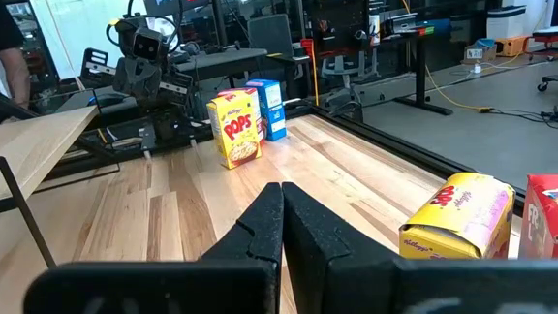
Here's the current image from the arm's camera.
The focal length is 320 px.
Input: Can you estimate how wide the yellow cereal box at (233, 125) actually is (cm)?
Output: 8.3cm.
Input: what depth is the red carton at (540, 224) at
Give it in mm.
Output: 188mm.
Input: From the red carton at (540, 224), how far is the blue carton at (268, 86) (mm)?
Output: 511mm.
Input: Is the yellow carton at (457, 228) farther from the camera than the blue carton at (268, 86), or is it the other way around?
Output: The blue carton.
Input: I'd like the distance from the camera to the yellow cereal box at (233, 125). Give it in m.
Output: 0.582m.
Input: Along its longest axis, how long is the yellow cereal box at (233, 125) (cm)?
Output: 13.2cm.
